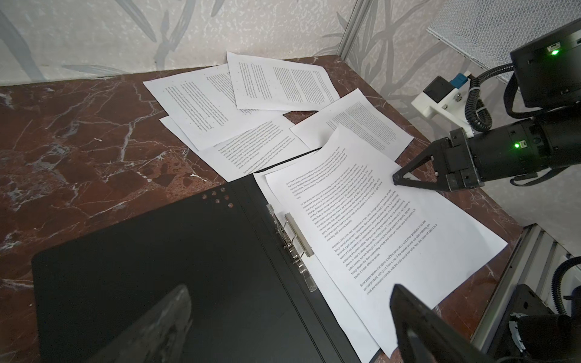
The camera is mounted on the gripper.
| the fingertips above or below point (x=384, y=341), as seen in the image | above |
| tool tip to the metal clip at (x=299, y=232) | 21 centimeters |
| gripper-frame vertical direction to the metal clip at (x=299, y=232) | down |
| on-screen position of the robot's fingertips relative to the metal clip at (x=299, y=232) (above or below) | below |
